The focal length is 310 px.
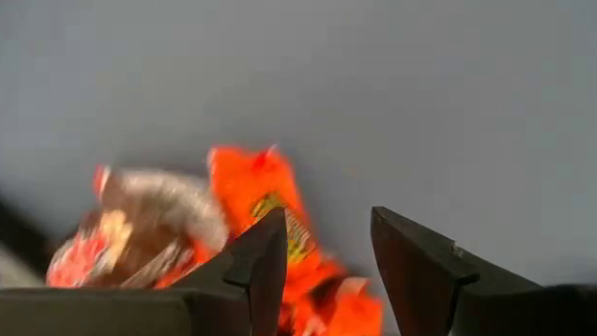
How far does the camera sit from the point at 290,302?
124 mm

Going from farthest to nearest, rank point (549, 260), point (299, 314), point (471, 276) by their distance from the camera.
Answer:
point (549, 260) → point (299, 314) → point (471, 276)

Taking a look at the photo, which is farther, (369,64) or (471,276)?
(369,64)

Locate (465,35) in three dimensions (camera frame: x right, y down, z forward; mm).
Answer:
(67, -53, 124)

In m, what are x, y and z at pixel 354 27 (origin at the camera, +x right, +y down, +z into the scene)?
(0.023, -0.057, 0.126)

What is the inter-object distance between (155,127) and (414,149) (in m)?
0.118

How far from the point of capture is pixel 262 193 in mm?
127

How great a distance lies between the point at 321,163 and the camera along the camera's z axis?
0.142m

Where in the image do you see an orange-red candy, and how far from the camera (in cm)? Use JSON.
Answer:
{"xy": [262, 191], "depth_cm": 12.7}

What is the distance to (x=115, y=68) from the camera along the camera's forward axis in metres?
0.138

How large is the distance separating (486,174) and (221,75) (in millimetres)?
124

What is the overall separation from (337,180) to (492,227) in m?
0.075

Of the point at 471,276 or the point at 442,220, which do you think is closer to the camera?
the point at 471,276

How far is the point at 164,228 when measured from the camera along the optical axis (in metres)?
0.124

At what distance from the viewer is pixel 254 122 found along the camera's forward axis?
139 millimetres

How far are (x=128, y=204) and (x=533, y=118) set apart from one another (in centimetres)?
17.1

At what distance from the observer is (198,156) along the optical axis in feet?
0.477

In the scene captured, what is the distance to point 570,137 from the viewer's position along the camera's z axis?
5.13 inches
